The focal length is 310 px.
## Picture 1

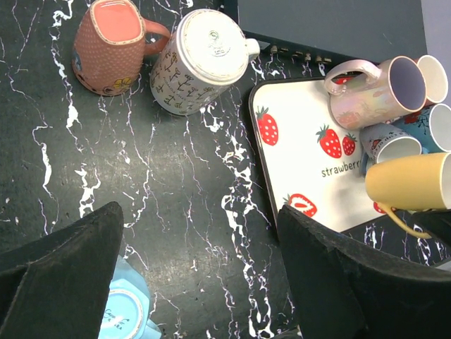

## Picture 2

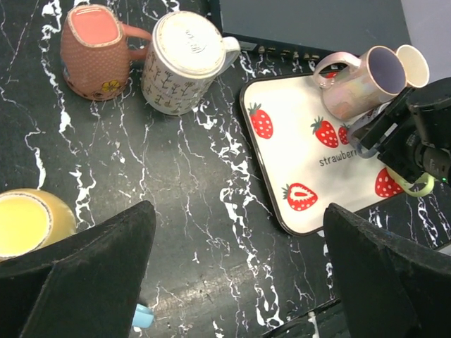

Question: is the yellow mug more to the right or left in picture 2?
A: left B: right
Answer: A

